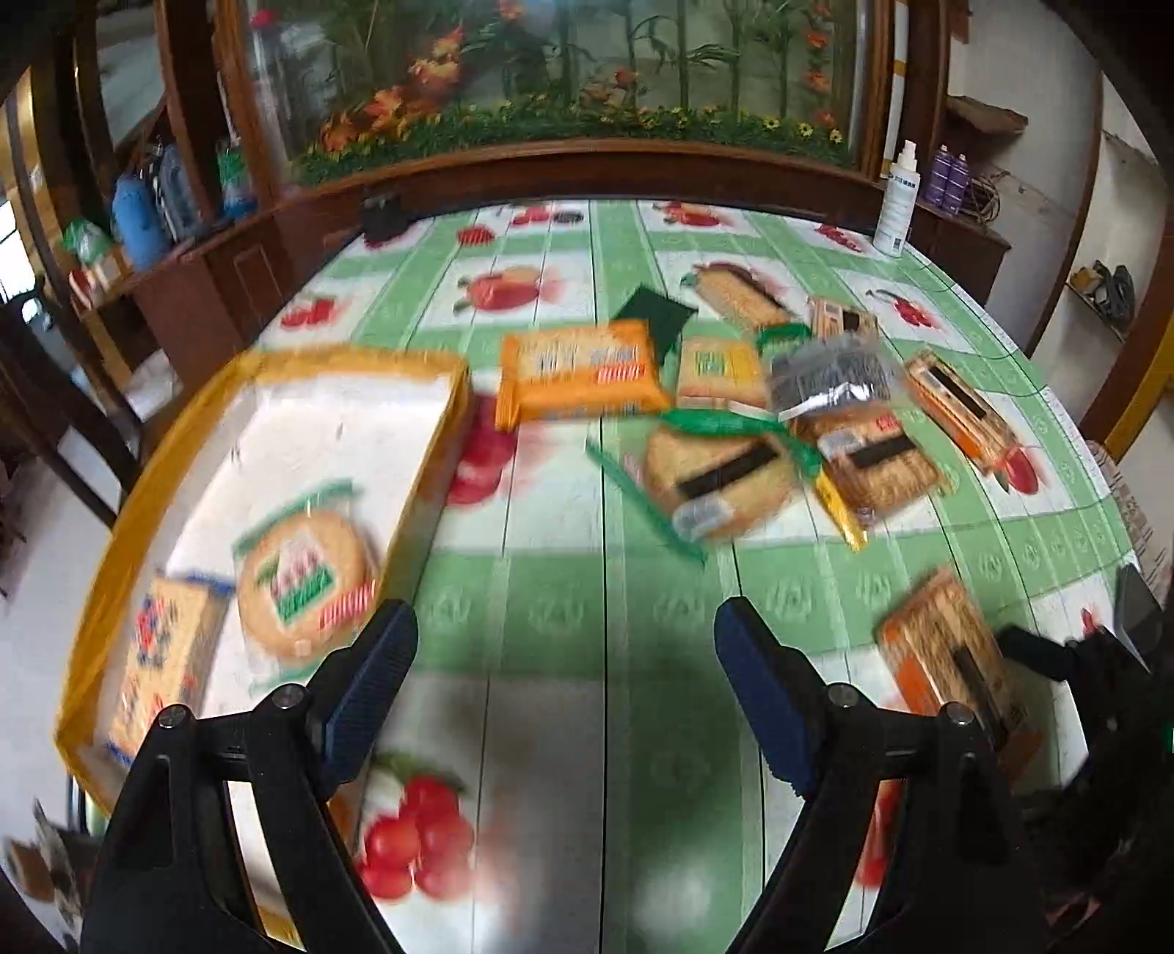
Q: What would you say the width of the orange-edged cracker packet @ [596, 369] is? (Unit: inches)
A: My estimate is 3.4 in.
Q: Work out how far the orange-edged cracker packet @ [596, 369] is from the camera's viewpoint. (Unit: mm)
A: It's roughly 246 mm from the lens.
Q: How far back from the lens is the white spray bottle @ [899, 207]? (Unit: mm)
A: Somewhere near 380 mm.
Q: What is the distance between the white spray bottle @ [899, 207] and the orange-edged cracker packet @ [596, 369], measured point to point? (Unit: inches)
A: Estimated: 20.5 in.
